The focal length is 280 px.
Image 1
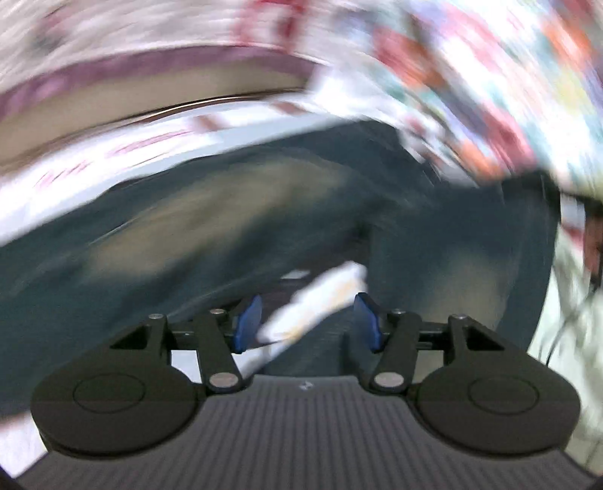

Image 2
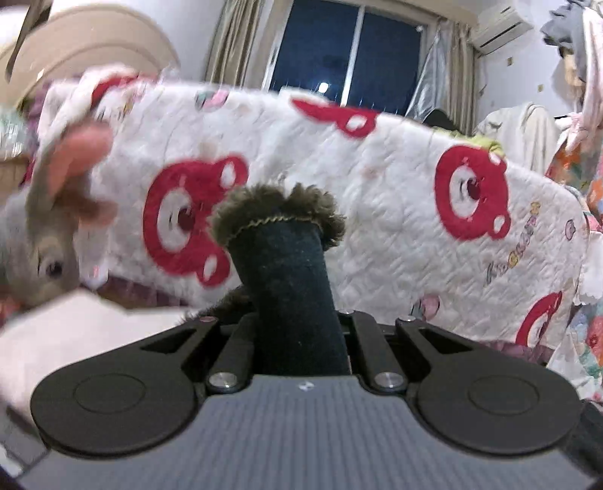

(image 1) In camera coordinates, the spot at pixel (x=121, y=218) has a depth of 8.8 inches.
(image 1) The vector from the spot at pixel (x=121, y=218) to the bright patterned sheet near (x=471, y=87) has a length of 25.6 inches.
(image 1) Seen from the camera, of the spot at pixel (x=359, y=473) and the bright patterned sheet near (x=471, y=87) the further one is the bright patterned sheet near (x=471, y=87).
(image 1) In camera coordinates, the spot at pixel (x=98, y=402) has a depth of 1.7 inches.
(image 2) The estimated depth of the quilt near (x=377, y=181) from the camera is 21.4 inches.
